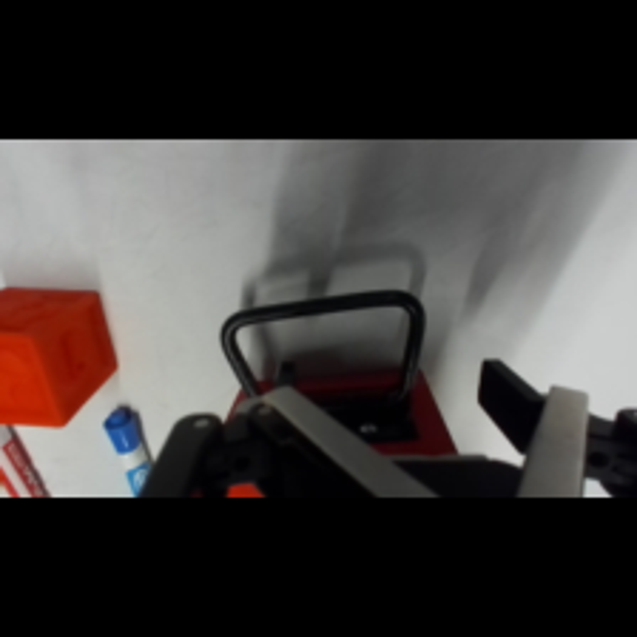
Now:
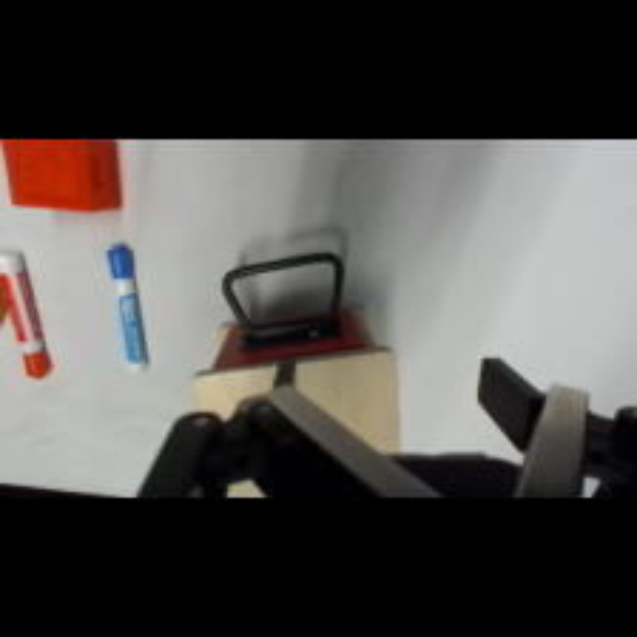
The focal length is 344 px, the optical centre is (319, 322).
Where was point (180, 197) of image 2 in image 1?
[192, 353]
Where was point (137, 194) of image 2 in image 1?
[135, 352]
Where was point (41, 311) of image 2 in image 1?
[41, 471]
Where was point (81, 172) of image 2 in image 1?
[41, 381]
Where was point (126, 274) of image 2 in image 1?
[133, 444]
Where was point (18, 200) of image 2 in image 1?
out of view
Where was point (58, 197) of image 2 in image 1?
[18, 409]
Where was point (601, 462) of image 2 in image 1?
on the gripper
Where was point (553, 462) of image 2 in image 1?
on the gripper
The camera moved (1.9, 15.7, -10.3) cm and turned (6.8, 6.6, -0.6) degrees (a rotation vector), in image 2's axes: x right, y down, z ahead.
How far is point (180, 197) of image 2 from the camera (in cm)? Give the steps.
Same point in image 1: (192, 353)
Lens distortion: small
Corrected for the turn = (192, 353) rotated by (-6.8, -6.6, 0.6) degrees = (141, 396)
Parallax in y = 396 - 197 = 199 px
Pixels from centre = 396 - 322 = 74 px
Depth = (focal length · move down - pixels from centre · move ahead) / parallax = (344 · 15.7 - 74 · (-10.3)) / 199 = (5400.8 - (-762.2)) / 199 = 6163 / 199 = 31.0 cm
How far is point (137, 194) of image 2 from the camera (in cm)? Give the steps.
Same point in image 1: (135, 352)
Lens distortion: small
Corrected for the turn = (135, 352) rotated by (-6.8, -6.6, 0.6) degrees = (76, 395)
Parallax in y = 395 - 194 = 201 px
Pixels from centre = 395 - 322 = 73 px
Depth = (focal length · move down - pixels from centre · move ahead) / parallax = (344 · 15.7 - 73 · (-10.3)) / 201 = (5400.8 - (-751.9)) / 201 = 6152.7 / 201 = 30.6 cm
